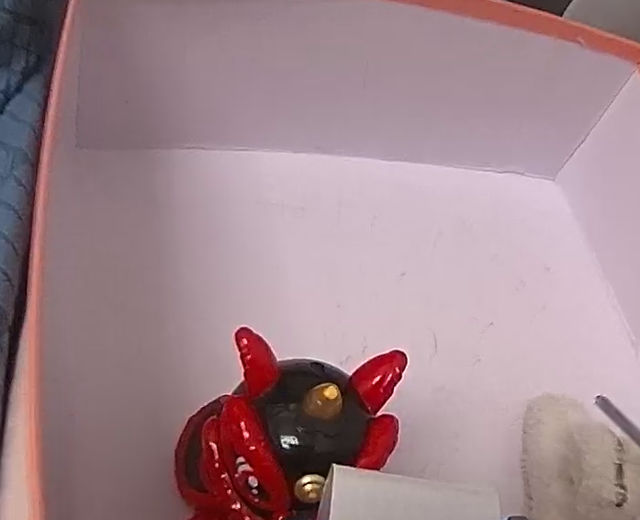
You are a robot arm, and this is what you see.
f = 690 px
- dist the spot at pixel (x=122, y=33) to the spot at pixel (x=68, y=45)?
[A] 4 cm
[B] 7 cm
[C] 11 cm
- [B]
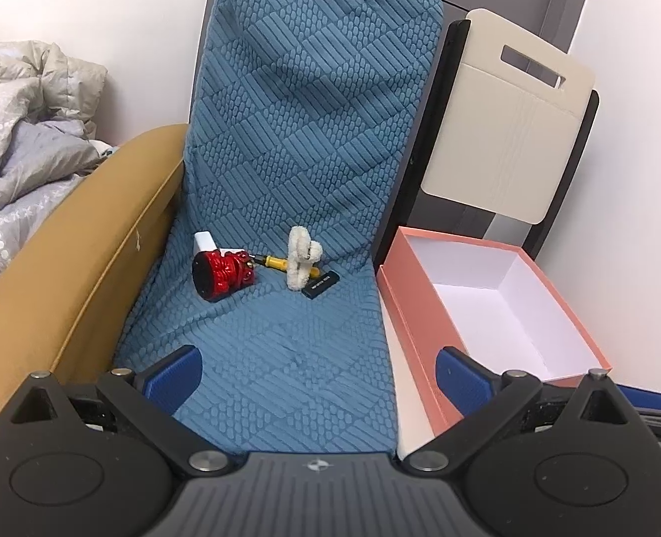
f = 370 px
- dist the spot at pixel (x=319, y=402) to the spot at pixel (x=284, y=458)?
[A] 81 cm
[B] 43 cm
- [B]
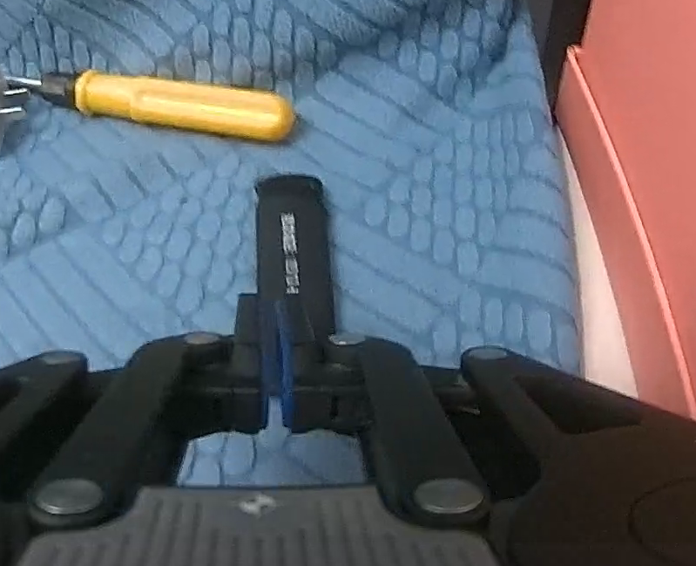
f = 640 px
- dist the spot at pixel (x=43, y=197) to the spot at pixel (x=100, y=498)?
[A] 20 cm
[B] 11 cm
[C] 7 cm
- [A]
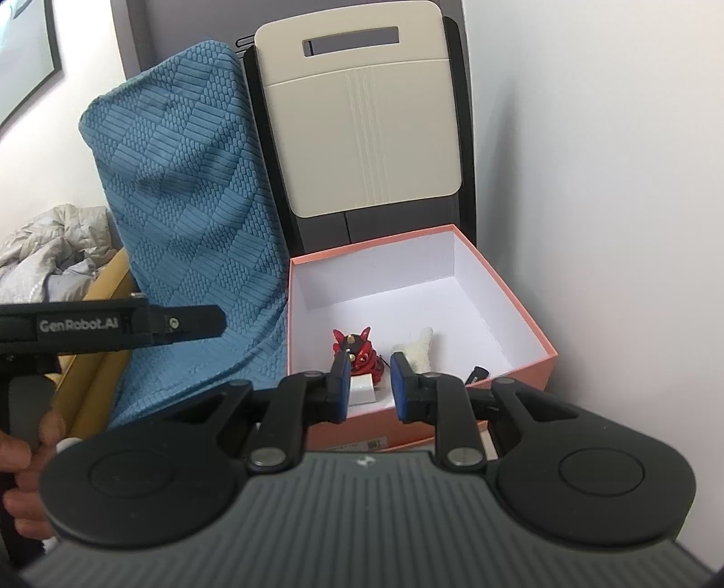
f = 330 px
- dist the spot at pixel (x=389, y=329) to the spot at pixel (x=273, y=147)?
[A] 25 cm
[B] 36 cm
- [B]
